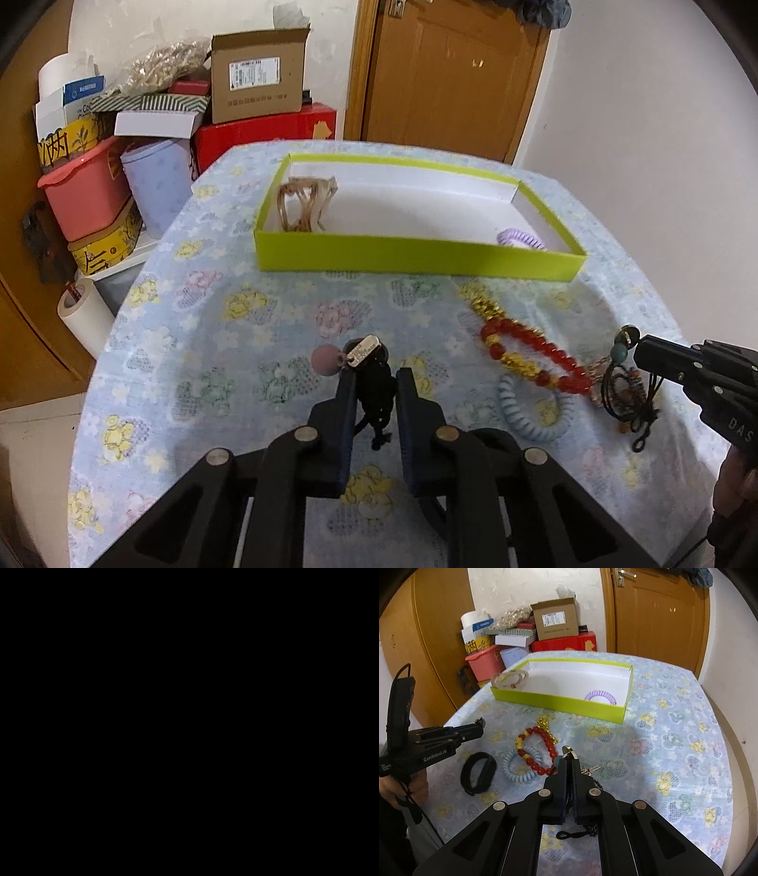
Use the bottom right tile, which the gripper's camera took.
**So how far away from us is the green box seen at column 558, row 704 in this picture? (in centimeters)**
22.9 centimeters.

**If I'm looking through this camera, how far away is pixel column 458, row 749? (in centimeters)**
21.1 centimeters.

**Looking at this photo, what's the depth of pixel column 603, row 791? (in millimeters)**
75 millimeters.

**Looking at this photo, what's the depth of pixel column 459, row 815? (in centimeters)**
12.7 centimeters.

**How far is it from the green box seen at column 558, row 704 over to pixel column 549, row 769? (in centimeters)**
10.9 centimeters.

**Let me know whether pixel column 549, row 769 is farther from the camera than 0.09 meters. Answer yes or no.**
Yes.

